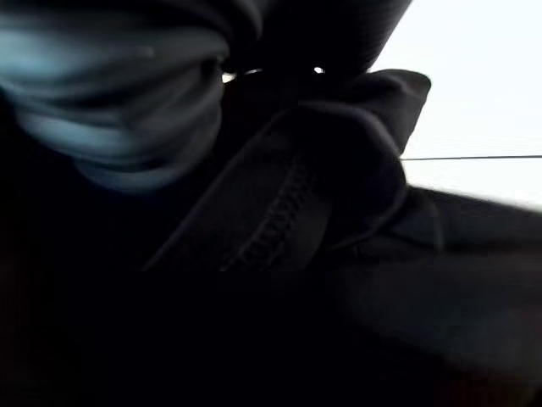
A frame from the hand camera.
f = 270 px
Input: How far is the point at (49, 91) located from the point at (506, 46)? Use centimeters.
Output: 23.0 cm.
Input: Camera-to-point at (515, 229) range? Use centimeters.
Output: 6.8 cm.
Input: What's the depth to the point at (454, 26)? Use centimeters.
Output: 16.5 cm.
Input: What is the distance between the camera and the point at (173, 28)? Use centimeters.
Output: 7.1 cm.
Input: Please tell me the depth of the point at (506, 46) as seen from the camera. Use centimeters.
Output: 15.6 cm.
